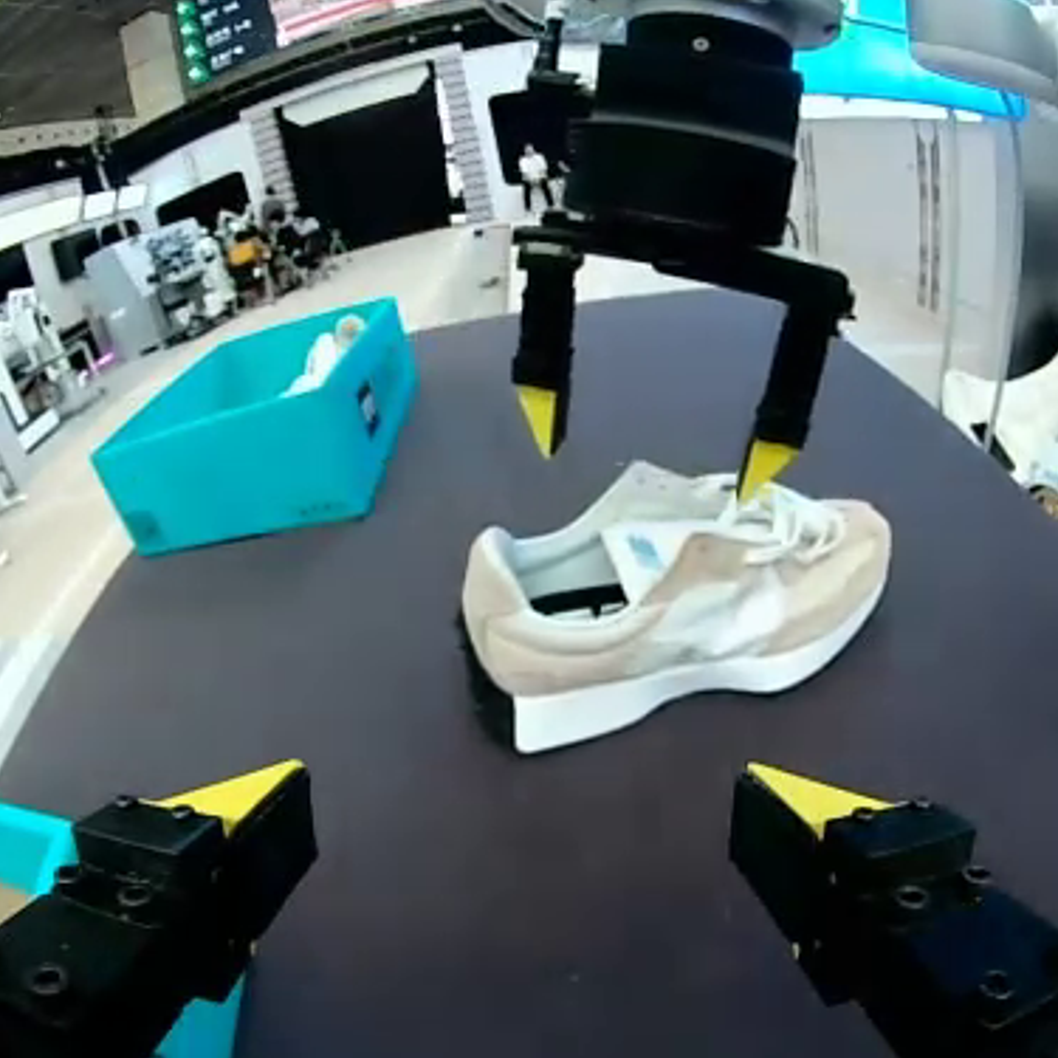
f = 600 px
Teleop here, how wide is the shoe at (681, 591) so I can set the jaws?
Options: 134 millimetres | 585 millimetres | 1223 millimetres | 280 millimetres

134 millimetres

Please tell me the depth of the teal shoebox at (224, 461) as seen from the camera.
Options: 752 millimetres | 524 millimetres | 365 millimetres | 1080 millimetres

524 millimetres

